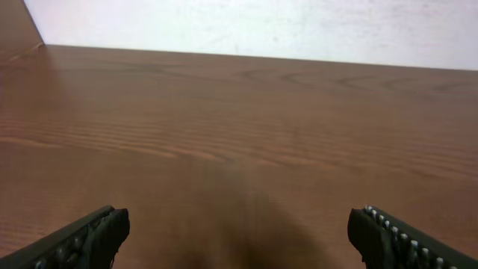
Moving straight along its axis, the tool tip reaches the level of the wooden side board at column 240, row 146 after 8.9 inches.
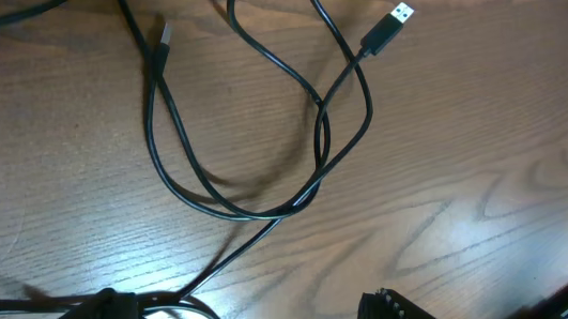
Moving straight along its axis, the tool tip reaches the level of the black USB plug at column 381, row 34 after 7.6 inches.
